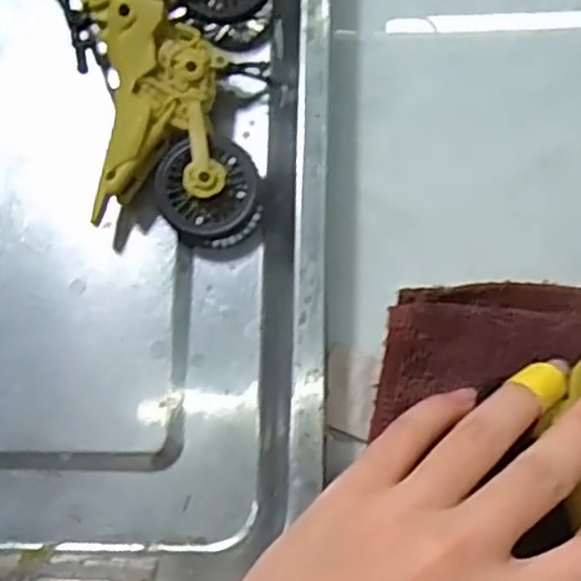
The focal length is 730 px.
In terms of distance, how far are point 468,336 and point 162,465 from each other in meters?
0.12

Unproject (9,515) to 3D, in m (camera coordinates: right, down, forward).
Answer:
(-0.099, 0.080, 0.261)

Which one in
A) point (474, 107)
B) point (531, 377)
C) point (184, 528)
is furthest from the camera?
point (474, 107)

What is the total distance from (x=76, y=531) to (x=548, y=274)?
0.19 metres

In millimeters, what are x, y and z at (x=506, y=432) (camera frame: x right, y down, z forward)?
(66, 43, 217)

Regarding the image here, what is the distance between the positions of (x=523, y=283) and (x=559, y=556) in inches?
3.96

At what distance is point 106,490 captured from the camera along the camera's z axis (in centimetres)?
26.1

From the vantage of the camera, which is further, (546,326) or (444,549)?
(546,326)

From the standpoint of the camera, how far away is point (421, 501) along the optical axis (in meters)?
0.20

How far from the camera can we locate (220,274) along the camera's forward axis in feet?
0.91

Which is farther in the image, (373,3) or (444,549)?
(373,3)

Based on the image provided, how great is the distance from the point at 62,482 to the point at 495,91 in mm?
218

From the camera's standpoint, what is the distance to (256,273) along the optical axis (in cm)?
27.4

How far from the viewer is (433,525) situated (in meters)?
0.20

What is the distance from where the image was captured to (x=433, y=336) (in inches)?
9.69

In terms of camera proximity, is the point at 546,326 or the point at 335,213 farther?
the point at 335,213

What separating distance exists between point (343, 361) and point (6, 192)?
0.14 meters

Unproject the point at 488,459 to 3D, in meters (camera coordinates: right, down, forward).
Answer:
(0.059, 0.051, 0.212)

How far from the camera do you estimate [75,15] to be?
28.1cm

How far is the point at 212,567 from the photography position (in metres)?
0.25

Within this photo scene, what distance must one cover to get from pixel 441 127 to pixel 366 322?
81 millimetres

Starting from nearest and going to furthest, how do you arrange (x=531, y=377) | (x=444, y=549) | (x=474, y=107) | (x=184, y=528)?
1. (x=444, y=549)
2. (x=531, y=377)
3. (x=184, y=528)
4. (x=474, y=107)

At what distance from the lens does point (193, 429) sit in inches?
10.25
